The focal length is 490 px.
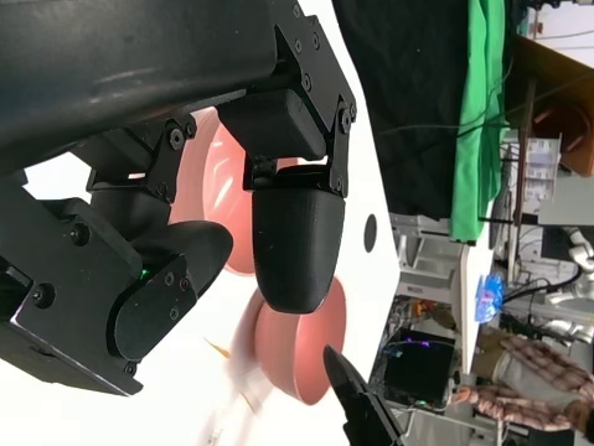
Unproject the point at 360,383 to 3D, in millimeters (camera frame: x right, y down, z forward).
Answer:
(44, 113, 352)

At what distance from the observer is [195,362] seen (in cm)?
37.0

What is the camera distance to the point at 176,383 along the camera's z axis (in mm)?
352

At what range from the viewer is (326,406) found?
0.644 metres

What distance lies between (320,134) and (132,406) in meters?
0.256

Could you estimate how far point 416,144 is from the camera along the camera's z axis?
1004 millimetres

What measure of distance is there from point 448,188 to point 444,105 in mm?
207

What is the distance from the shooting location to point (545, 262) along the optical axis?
9.077ft

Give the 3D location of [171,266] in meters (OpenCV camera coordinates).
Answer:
(-0.027, 0.010, 0.107)

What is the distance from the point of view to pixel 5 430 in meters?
0.236

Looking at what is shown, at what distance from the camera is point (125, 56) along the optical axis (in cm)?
6.4

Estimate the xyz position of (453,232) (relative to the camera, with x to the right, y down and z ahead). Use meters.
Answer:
(0.353, 0.020, 1.123)

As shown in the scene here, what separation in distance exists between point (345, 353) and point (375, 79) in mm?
522

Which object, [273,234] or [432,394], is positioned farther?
[432,394]

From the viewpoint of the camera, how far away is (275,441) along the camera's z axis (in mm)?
516

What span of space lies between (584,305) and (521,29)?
160.8 cm

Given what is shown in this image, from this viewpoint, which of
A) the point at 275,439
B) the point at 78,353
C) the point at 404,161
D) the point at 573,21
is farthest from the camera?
the point at 573,21

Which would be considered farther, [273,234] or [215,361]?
[215,361]

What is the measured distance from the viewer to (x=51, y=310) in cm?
7.8

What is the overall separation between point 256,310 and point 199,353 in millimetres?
83

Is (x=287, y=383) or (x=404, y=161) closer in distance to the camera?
(x=287, y=383)

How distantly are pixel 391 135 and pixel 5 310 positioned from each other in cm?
98.4

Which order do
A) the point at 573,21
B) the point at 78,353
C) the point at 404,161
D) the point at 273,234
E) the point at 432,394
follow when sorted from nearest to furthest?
the point at 78,353
the point at 273,234
the point at 404,161
the point at 573,21
the point at 432,394
